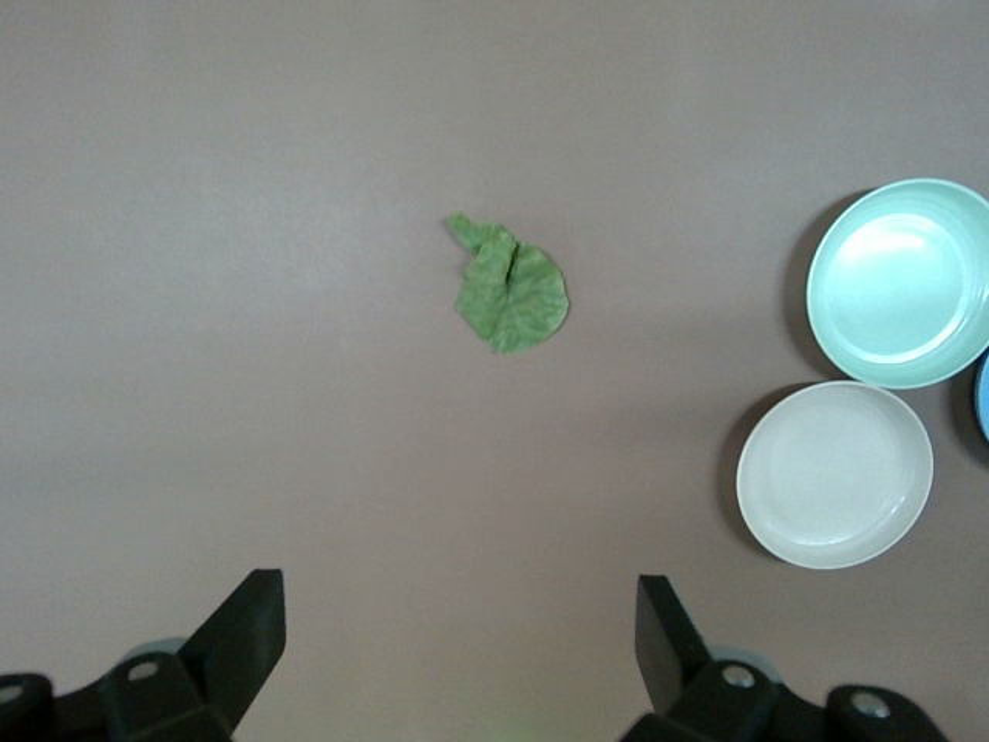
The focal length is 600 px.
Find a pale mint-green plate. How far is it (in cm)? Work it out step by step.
Position in the image: (898, 282)
Opposite edges: (897, 183), (897, 387)
Span in pixels = 387 - 183 = 204 px
Real span ≈ 19.6 cm
Depth = focal length · real span / span in pixels = 600 · 19.6 / 204 = 57.6 cm
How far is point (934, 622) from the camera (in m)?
0.652
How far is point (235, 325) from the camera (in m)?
0.598
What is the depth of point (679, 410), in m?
0.614
